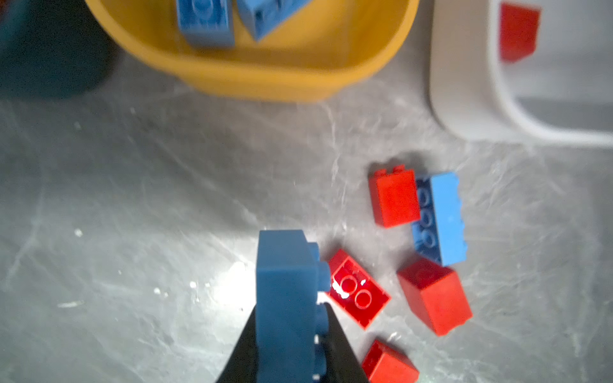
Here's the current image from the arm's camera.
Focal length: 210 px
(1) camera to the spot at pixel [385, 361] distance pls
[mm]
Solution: 173 millimetres
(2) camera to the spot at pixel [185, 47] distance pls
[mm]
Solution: 155 millimetres
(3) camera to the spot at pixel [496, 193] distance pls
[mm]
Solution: 192 millimetres
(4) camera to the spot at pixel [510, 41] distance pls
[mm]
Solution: 171 millimetres
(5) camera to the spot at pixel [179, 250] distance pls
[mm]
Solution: 166 millimetres
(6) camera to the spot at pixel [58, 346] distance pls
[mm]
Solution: 162 millimetres
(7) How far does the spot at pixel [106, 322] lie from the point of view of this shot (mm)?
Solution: 164 millimetres
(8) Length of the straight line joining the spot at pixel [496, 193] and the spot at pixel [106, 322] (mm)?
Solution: 340 millimetres
